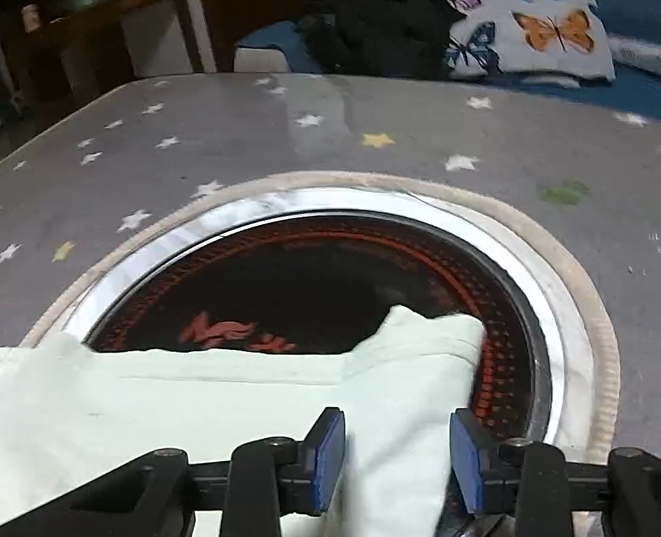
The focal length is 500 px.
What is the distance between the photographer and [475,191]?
29.5 cm

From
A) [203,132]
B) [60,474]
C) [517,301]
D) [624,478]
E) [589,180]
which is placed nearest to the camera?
[624,478]

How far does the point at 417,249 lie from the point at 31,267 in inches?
11.05

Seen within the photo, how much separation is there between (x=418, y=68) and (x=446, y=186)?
1040 mm

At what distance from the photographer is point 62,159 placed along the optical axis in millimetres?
498

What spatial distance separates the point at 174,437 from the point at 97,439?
40mm

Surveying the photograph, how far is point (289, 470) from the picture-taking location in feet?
0.307

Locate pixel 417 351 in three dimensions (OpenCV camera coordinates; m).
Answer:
(0.034, 0.033, 0.194)

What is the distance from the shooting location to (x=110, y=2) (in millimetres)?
2031

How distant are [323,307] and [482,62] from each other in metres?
1.249

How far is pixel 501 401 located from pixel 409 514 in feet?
0.219

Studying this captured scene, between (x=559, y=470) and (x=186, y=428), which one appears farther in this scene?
(x=186, y=428)

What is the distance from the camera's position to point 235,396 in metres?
0.206

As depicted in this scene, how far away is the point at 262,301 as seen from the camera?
0.256 meters

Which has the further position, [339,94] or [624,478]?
[339,94]

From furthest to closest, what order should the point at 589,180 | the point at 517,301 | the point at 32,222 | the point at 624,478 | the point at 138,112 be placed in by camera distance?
1. the point at 138,112
2. the point at 32,222
3. the point at 589,180
4. the point at 517,301
5. the point at 624,478

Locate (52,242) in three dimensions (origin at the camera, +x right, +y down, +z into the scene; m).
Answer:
(-0.219, -0.023, 0.351)

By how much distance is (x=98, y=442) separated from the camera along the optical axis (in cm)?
19.8

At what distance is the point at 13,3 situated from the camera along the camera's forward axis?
3.319 m

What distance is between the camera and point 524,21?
1.224 m

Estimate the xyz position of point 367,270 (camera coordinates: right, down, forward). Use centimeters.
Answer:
(1.9, 0.1, 26.1)

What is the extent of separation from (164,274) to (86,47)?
2281 millimetres
